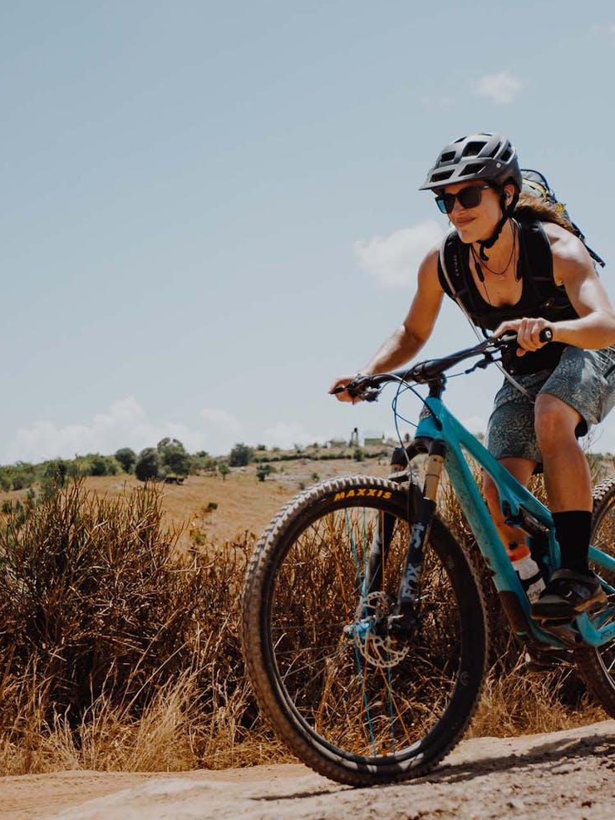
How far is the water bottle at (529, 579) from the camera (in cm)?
418.8
